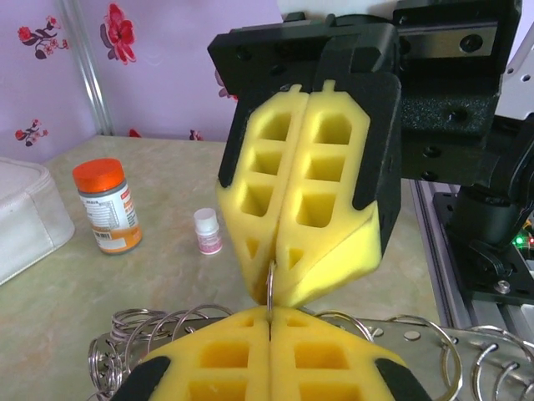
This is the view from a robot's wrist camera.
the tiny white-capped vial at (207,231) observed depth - 15.0 inches
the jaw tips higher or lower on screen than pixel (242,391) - Higher
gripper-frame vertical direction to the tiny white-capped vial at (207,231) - Down
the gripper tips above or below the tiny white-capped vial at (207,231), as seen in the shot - Below
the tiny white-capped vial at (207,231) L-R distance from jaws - Left 3.0 inches
